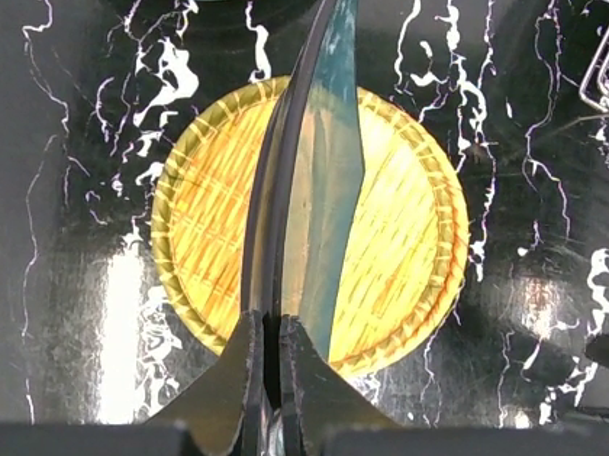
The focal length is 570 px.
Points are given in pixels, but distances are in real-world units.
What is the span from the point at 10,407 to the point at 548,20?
43.4cm

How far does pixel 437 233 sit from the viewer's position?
34.8cm

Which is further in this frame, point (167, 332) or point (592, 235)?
point (592, 235)

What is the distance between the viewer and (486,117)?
0.39 meters

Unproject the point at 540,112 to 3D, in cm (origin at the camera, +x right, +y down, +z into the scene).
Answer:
(15.9, -7.8, 39.0)

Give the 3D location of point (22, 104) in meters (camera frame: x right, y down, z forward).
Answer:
(-0.176, -0.077, 0.349)

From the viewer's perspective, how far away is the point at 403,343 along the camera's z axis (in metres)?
0.34

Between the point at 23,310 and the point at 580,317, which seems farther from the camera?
the point at 580,317

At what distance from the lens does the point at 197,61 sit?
0.36 metres

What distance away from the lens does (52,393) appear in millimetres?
344

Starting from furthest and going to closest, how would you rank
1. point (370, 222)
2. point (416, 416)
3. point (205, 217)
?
point (416, 416)
point (370, 222)
point (205, 217)

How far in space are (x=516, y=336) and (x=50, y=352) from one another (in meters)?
0.30

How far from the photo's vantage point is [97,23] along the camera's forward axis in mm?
356

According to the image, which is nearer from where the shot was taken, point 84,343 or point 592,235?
point 84,343

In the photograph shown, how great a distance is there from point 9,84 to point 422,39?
0.873 ft

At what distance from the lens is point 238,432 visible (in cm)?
7.1

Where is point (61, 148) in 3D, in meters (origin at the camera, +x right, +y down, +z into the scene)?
(-0.152, -0.050, 0.351)

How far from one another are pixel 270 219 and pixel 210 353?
0.742 ft

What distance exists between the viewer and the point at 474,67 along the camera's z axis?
15.17 inches

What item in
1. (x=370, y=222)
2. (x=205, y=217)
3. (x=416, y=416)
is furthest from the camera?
(x=416, y=416)

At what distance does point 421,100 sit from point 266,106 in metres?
0.11

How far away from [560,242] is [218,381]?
13.74 inches

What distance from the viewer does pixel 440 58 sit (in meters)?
0.38
